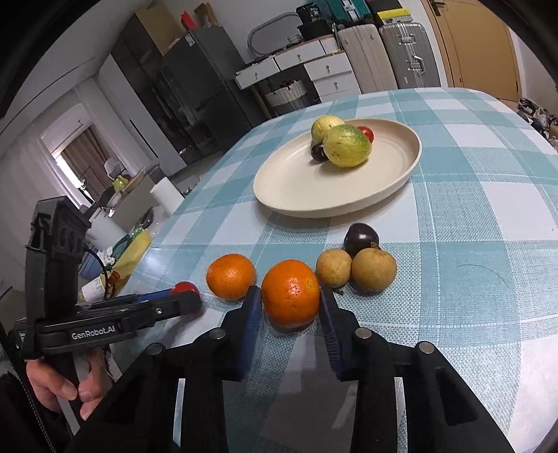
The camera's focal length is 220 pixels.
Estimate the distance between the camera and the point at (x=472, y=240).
Maybe 119 millimeters.

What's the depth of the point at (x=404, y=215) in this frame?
164 millimeters or so.

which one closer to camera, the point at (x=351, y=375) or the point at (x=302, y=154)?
The point at (x=351, y=375) is closest.

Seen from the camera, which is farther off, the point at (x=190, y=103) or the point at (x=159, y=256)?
The point at (x=190, y=103), it's more distant.

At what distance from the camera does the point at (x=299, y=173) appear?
About 274 millimeters.

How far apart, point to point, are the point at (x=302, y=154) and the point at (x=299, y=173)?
Roughly 53 millimeters.

